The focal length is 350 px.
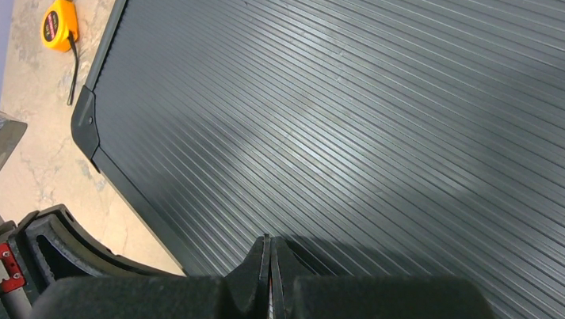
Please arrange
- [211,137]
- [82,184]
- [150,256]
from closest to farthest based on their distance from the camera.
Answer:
[211,137] < [150,256] < [82,184]

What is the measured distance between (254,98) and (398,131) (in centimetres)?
6.9

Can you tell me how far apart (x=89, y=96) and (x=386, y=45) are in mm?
200

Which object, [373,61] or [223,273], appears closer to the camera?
[223,273]

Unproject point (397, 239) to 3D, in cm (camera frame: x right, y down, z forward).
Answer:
(4.2, 2.9, 12.8)

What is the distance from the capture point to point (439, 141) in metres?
0.122

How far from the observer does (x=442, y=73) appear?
0.400 ft

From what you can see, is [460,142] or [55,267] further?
[55,267]

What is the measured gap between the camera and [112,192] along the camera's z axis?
0.387 m

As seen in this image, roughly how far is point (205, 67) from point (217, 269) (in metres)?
0.104

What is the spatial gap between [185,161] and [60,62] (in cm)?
39.2

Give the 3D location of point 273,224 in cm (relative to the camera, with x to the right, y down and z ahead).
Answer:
(-0.4, 2.9, 15.6)

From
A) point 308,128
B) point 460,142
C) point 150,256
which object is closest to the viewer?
point 460,142

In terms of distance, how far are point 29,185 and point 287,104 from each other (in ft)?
1.673

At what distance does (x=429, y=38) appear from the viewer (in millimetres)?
124

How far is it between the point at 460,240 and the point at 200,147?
4.95 inches

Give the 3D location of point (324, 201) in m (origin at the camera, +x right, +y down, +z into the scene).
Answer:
(0.017, 0.017, 0.144)

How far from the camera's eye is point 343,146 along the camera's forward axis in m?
0.140

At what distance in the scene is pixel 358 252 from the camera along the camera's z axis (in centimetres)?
13.5

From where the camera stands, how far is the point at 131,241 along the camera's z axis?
36.6cm

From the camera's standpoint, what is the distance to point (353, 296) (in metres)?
0.038

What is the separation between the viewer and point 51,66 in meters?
0.469

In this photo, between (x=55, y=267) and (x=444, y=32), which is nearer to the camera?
(x=444, y=32)
